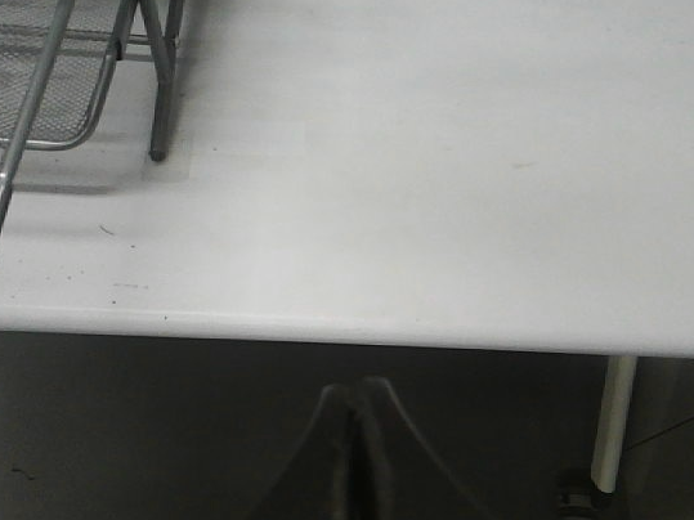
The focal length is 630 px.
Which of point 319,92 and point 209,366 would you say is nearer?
point 319,92

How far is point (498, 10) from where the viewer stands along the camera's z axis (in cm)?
49.4

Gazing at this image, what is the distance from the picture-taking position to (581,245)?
1.316ft

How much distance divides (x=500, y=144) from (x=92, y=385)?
0.845 metres

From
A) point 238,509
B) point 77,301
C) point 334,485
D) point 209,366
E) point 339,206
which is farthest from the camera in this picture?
point 238,509

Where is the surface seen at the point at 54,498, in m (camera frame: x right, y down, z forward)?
(-0.484, 0.396, 1.064)

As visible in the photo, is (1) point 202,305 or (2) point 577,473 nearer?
(1) point 202,305

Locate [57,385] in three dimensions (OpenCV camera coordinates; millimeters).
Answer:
(-516, 223, 1141)

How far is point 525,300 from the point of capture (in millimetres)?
382

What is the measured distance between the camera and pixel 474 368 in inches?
34.88

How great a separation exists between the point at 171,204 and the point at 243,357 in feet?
1.723

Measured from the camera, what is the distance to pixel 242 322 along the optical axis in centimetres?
37.0

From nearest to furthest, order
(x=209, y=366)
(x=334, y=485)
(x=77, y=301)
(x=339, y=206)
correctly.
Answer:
(x=334, y=485) < (x=77, y=301) < (x=339, y=206) < (x=209, y=366)

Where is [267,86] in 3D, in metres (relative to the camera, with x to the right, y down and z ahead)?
(-0.057, -0.123, 0.450)

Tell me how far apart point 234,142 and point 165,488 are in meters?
0.822

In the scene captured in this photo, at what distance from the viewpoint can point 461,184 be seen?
41.9 centimetres

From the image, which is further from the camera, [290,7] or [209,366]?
[209,366]

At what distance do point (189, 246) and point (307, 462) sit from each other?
321mm

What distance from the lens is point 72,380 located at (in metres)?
1.025

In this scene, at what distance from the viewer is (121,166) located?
41.4cm

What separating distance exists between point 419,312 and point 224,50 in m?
0.243

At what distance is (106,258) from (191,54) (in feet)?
0.554

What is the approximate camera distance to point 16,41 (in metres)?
0.448
